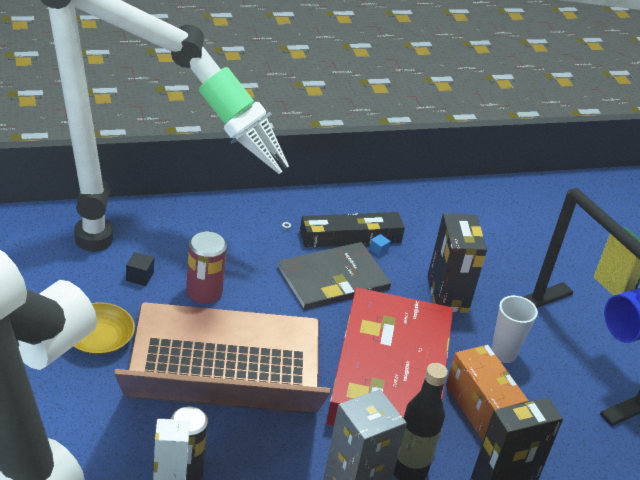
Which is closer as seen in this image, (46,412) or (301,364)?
(46,412)

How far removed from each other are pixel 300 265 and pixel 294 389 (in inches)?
18.78

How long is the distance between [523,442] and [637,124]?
1021 millimetres

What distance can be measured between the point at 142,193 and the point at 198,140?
0.534ft

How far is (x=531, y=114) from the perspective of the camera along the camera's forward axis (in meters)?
3.953

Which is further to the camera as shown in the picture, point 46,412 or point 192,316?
point 192,316

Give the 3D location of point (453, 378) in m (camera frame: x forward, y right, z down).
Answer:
(1.869, 0.227, 0.235)

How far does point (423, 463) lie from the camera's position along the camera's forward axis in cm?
169.9

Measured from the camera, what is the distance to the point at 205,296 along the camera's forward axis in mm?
1960

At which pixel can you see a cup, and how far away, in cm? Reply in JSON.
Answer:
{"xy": [512, 327], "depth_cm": 189.2}

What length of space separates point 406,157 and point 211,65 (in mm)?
539

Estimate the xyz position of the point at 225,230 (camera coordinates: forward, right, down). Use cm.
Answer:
(214.0, -18.4, -1.8)

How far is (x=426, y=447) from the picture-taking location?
5.486 ft

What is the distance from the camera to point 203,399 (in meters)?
1.764

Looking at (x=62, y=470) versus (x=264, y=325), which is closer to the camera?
(x=62, y=470)

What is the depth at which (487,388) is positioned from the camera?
179.3cm

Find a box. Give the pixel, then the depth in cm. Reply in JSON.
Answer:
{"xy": [456, 261], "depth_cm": 195.9}

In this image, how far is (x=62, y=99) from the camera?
3.666m

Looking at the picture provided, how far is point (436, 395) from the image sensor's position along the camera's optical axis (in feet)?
5.306
